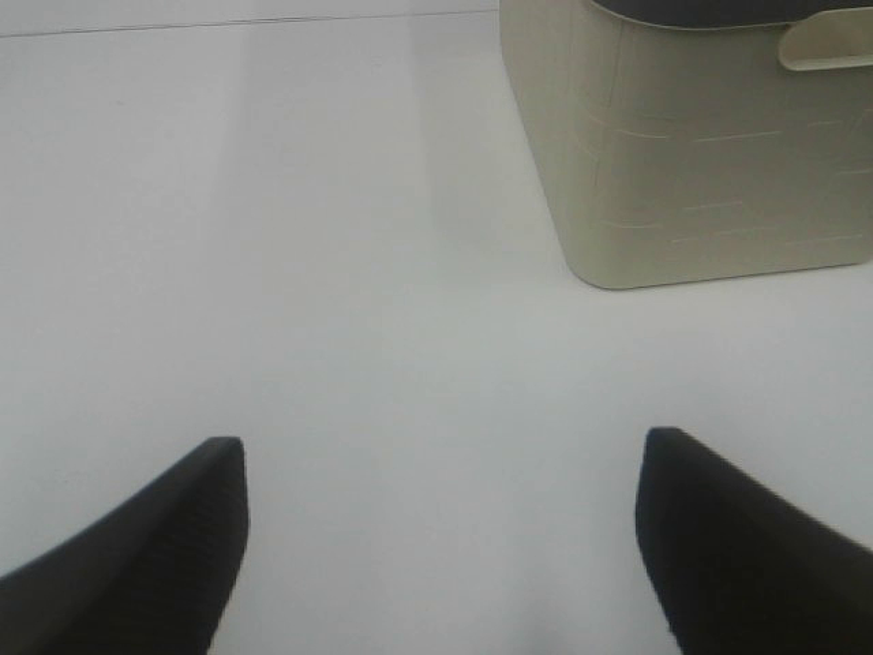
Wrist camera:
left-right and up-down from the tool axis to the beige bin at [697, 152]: Right 13.6 centimetres / up 2.1 centimetres
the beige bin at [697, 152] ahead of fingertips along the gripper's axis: 24.4 centimetres
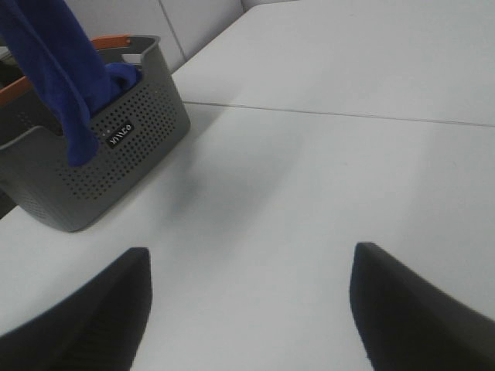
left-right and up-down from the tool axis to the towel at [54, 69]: Left 19.6 centimetres / up 2.6 centimetres
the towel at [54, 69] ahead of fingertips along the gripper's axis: 32.5 centimetres
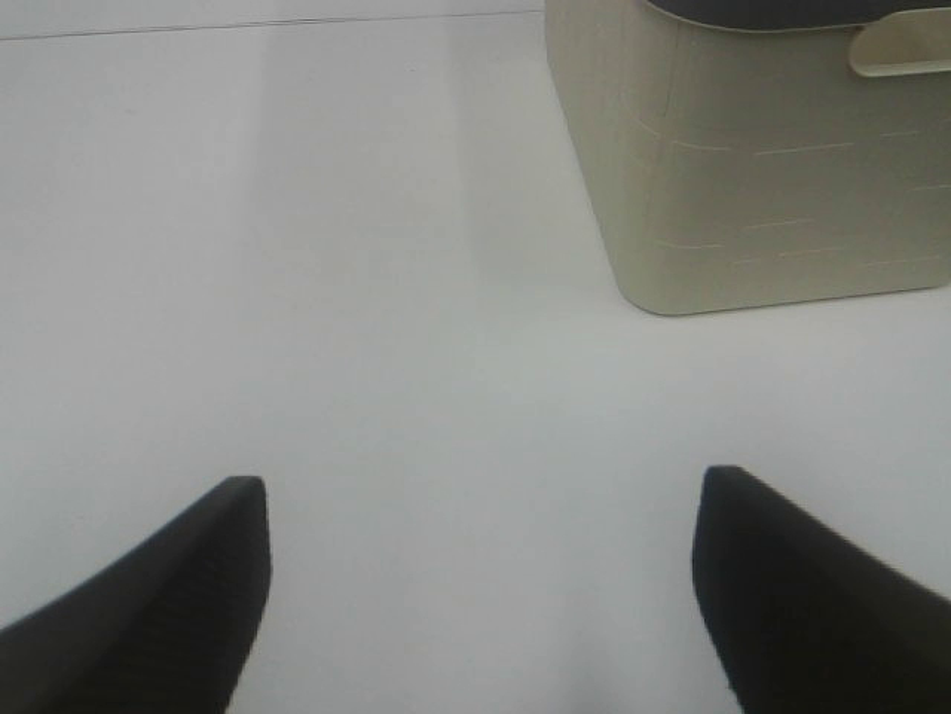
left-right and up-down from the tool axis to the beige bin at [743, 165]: Right 12.8 centimetres / up 2.1 centimetres
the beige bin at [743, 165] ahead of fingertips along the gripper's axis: 24.4 centimetres
